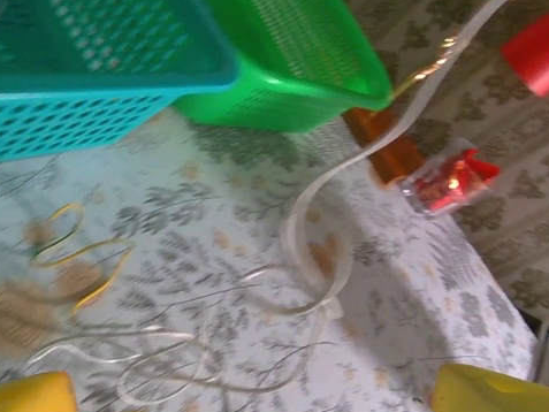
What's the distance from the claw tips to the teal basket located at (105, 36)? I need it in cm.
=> 30.7 centimetres
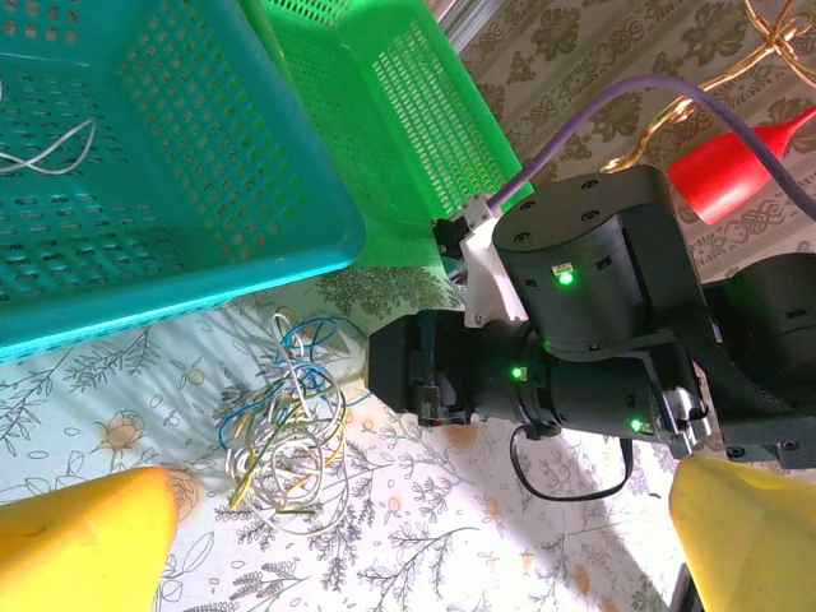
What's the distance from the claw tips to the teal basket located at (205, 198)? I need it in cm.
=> 27.5 centimetres
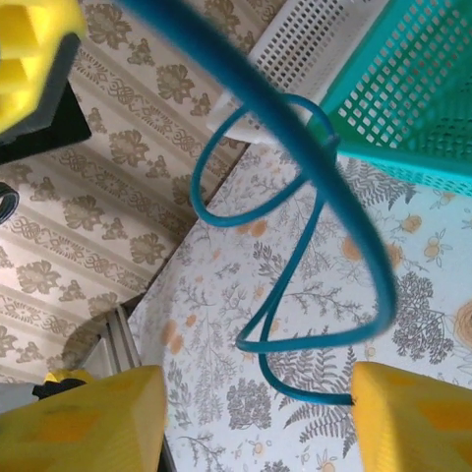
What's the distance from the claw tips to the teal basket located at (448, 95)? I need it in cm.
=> 41.3 centimetres
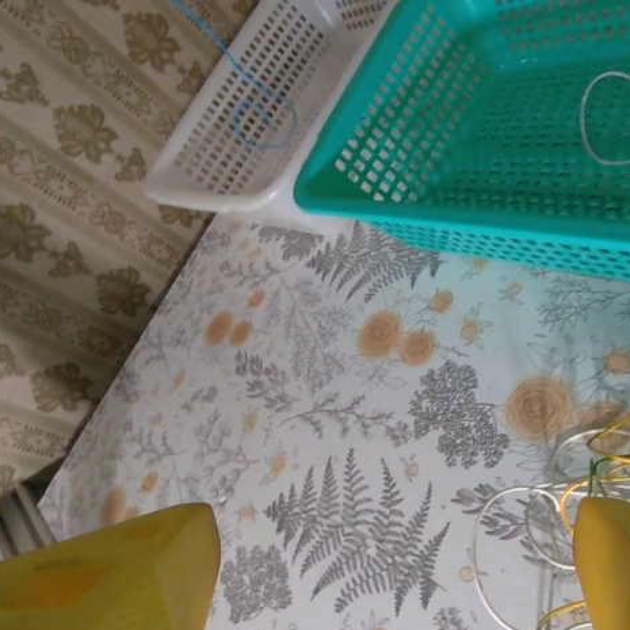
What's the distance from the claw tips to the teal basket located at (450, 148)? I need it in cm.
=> 41.1 centimetres
